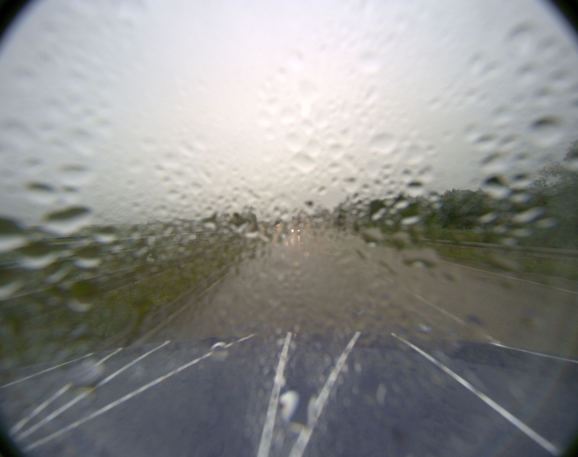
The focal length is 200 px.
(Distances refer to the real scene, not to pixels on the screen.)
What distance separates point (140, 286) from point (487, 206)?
95440 mm

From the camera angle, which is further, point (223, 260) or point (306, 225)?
point (306, 225)

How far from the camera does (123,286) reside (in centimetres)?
375

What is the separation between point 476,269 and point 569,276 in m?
2.56

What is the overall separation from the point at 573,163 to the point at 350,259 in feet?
30.6

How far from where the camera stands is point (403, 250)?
13878mm

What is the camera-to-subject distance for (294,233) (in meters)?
41.5

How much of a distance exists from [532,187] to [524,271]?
591cm

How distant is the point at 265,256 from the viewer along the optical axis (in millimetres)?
11534

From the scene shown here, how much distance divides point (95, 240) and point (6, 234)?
26.5ft

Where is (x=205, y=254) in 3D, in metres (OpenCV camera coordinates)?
(-3.03, 0.84, 7.26)

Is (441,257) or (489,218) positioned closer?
(441,257)

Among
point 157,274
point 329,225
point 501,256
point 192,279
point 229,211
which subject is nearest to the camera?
point 157,274

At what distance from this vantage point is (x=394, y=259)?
33.3 feet

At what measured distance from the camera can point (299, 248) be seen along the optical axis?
15.4 m

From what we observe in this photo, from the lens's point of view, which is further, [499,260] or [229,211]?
[229,211]

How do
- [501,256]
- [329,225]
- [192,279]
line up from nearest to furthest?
1. [192,279]
2. [501,256]
3. [329,225]

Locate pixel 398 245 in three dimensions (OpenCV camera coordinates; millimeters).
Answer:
(8099, 1127, 15185)

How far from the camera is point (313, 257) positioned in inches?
432

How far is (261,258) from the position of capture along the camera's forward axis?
10891 millimetres

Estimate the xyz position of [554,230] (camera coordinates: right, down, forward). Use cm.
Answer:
(1173, 0, 899)

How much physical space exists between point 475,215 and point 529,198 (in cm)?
8280

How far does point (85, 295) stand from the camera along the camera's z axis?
2950mm
